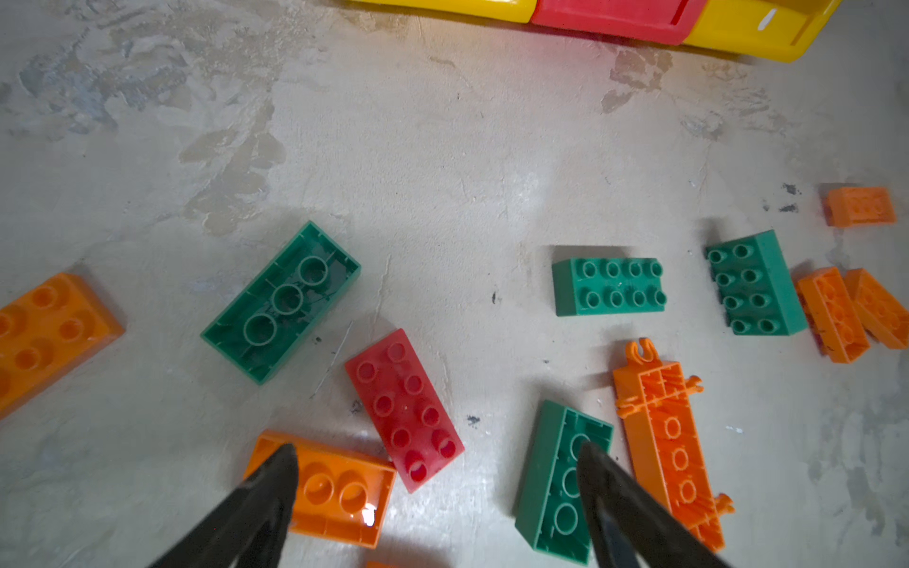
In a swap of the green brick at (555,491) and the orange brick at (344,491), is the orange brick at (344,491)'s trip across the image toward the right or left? right
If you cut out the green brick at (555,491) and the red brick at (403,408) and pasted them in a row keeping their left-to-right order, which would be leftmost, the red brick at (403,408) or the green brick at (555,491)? the red brick
